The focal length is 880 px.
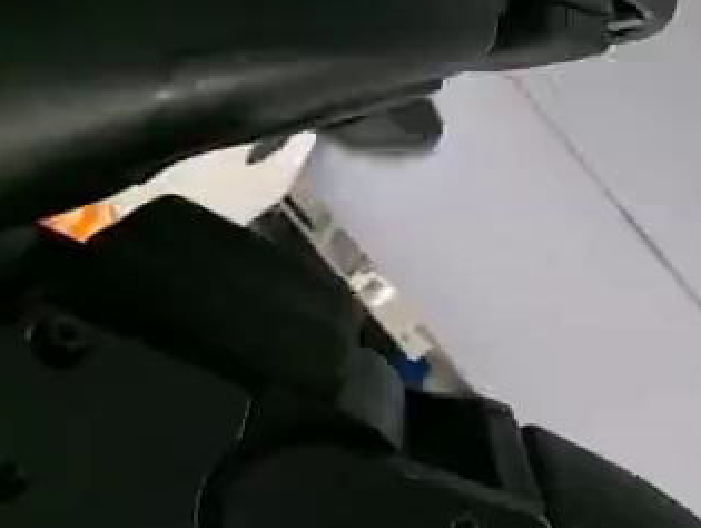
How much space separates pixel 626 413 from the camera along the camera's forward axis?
0.75 m

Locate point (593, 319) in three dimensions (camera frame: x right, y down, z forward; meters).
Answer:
(0.203, 0.047, 0.718)

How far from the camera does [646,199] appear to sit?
2.030ft

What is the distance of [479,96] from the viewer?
68.4 centimetres

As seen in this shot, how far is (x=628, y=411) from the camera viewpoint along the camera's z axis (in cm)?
74.2

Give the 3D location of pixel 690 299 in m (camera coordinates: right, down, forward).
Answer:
(0.257, 0.027, 0.635)

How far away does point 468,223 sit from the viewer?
30.05 inches

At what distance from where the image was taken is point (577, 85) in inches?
24.08

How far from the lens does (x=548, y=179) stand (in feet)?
2.22

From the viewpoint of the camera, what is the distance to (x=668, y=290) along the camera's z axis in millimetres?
648

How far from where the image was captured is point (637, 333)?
69.2cm
